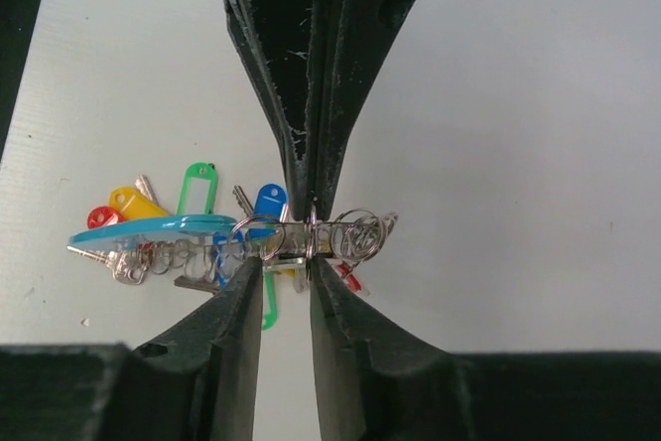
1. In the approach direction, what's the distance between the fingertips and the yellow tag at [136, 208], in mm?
110 millimetres
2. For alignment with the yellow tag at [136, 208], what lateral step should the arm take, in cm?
left by 10.4 centimetres
